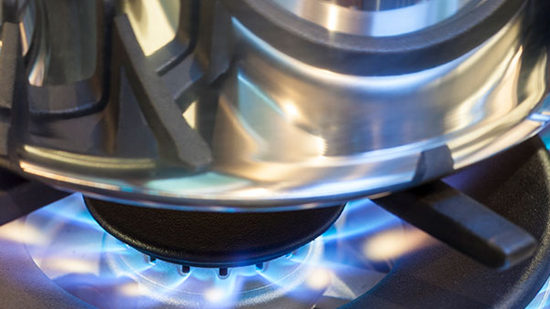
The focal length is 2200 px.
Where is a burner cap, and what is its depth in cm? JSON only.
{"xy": [210, 231], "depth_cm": 39.8}
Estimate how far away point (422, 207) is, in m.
0.373
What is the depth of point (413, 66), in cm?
34.2
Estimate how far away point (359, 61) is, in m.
0.338
